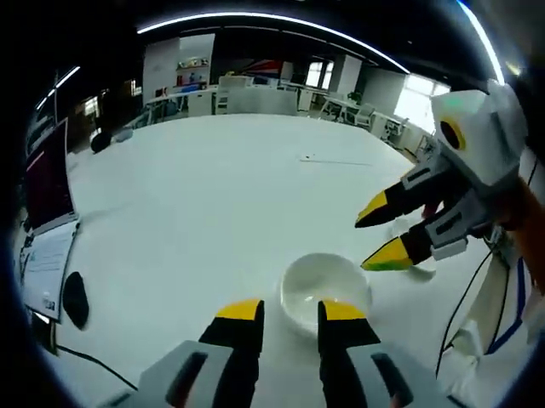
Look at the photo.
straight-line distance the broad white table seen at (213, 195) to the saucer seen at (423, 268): 453 millimeters
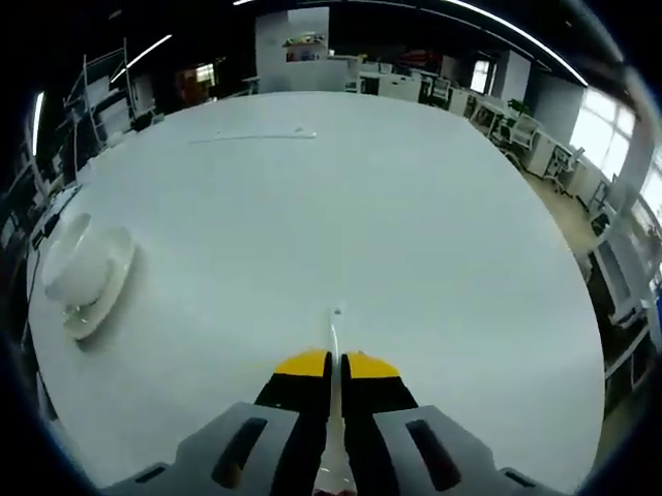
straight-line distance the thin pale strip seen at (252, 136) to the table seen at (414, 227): 355 millimeters
